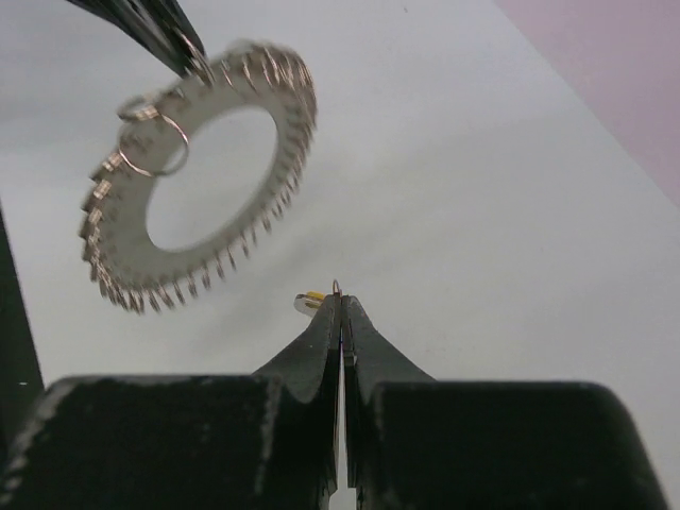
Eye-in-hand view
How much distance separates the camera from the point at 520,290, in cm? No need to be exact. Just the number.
43
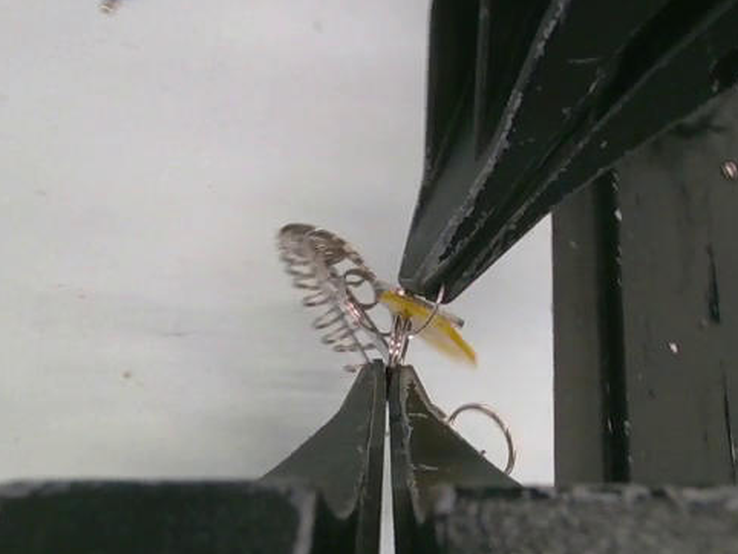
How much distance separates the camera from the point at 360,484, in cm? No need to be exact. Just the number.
8
